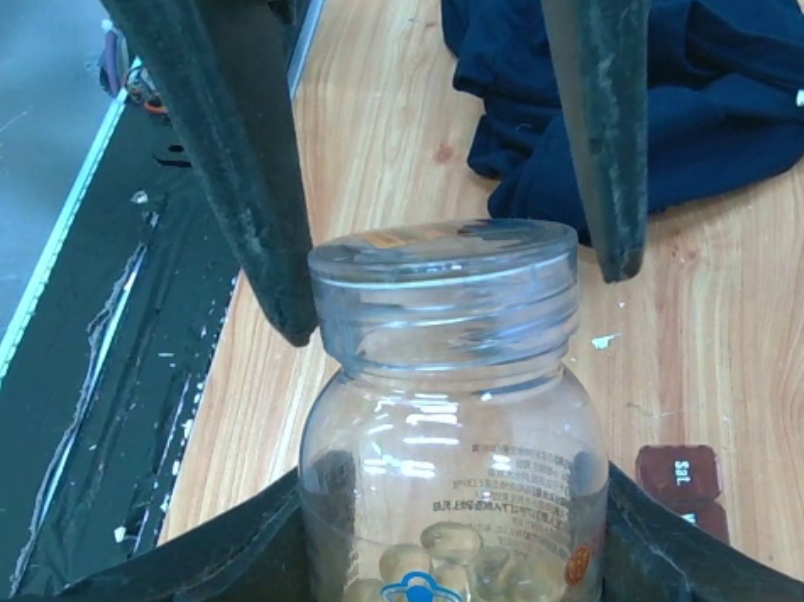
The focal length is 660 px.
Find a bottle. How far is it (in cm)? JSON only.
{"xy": [456, 464], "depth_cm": 8.8}
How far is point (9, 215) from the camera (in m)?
0.43
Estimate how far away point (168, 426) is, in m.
0.37
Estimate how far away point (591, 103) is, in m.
0.09
